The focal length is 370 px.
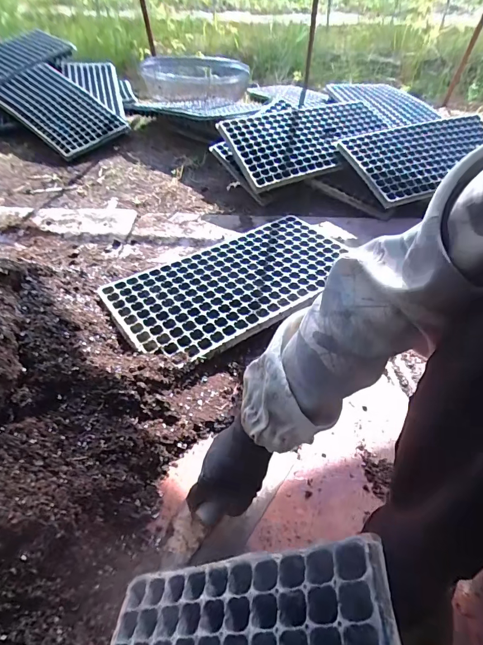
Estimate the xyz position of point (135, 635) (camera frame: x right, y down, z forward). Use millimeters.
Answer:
(-100, 294, 346)

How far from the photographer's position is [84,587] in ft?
1.306

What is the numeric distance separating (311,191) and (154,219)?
45.1cm

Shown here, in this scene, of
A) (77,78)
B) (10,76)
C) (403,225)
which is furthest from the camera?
(77,78)

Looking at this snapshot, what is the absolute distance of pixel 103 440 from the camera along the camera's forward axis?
1.624 ft

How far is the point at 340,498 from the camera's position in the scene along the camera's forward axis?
482 mm

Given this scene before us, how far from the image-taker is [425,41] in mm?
2198

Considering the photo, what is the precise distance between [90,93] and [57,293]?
1.315m

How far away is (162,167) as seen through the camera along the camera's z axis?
1.308m

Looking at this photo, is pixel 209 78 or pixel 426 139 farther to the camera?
pixel 209 78

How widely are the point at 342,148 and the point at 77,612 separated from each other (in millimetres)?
1155

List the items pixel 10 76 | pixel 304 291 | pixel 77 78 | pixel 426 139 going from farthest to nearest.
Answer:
pixel 77 78 → pixel 10 76 → pixel 426 139 → pixel 304 291

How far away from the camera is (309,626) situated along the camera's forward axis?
0.896 feet

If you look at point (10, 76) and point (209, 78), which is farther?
point (209, 78)

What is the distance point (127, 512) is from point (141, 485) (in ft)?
0.114

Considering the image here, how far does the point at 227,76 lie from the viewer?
1742 millimetres

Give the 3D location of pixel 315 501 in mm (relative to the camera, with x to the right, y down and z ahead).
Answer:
(97, 234, 479)

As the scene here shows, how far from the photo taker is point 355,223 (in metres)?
1.013

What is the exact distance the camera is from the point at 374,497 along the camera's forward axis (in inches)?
18.96

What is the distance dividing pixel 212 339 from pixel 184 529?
0.945 ft

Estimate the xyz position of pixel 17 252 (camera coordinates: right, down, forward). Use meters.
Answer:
(-0.537, -0.167, 0.879)

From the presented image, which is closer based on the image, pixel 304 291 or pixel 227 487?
pixel 227 487

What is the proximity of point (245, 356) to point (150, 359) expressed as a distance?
163 millimetres
